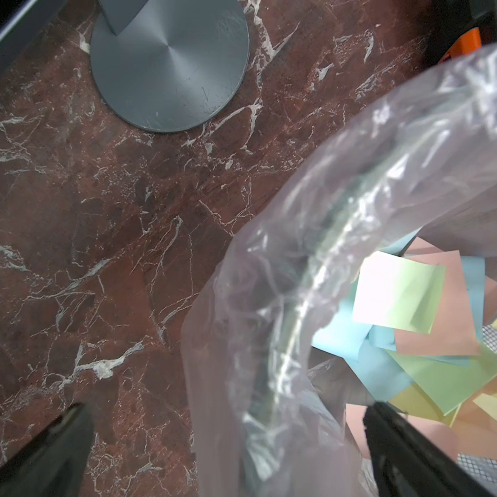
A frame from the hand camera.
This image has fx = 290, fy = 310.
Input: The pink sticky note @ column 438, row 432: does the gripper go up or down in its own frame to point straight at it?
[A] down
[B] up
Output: A
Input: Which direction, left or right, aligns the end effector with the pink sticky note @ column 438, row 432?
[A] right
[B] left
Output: A
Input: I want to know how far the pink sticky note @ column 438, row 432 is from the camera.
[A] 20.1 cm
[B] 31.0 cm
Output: A
